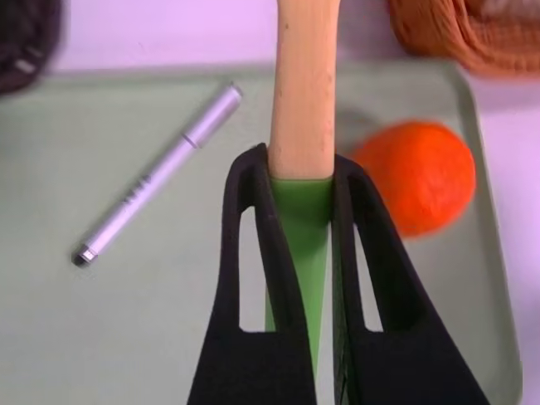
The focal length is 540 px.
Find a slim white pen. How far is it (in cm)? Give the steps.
Location: (218, 109)
Opposite edges: (74, 263), (237, 89)
Span in pixels = sqrt((237 - 74)**2 + (263 - 89)**2) = 238 px
Physical span ~ 13.9 cm
Depth = focal length * physical span / span in pixels = 540 * 13.9 / 238 = 31.5 cm
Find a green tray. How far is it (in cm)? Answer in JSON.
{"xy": [41, 350], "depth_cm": 27.9}
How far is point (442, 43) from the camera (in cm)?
30.9
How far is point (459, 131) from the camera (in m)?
0.407
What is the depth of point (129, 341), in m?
0.297
